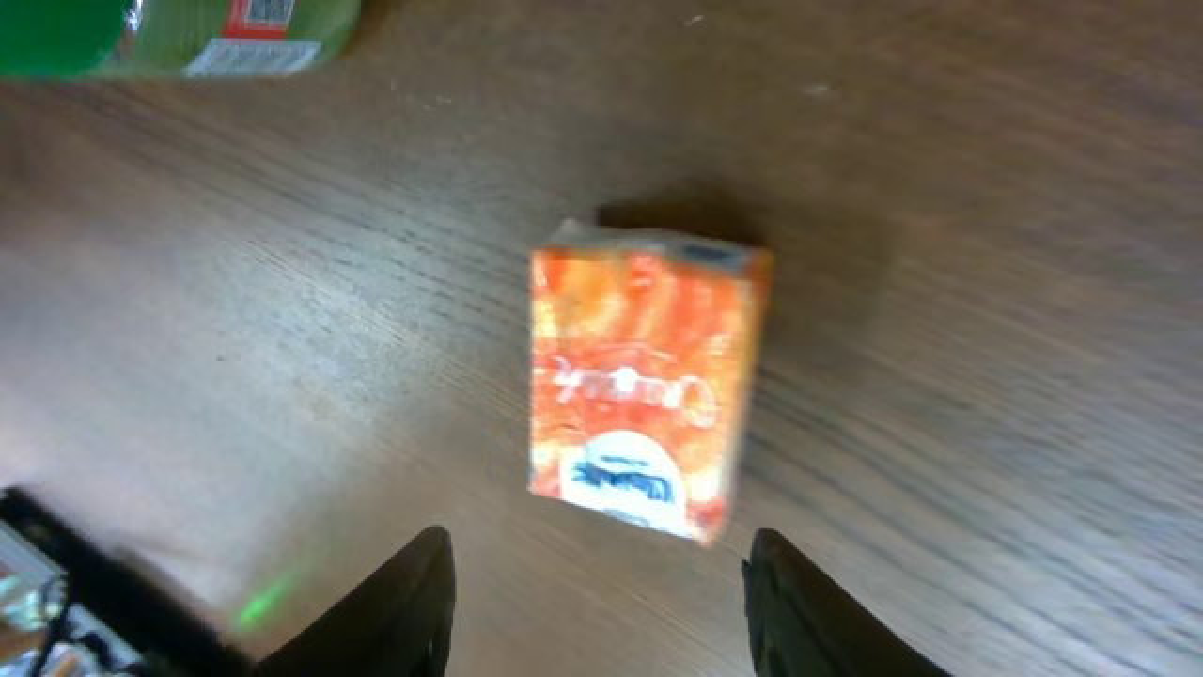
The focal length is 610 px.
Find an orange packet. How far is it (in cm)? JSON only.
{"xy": [649, 298], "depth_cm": 13.3}
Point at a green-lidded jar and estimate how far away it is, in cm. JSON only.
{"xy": [68, 38], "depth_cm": 11.1}
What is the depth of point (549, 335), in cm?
14.7
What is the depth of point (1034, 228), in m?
0.12
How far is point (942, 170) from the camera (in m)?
0.12
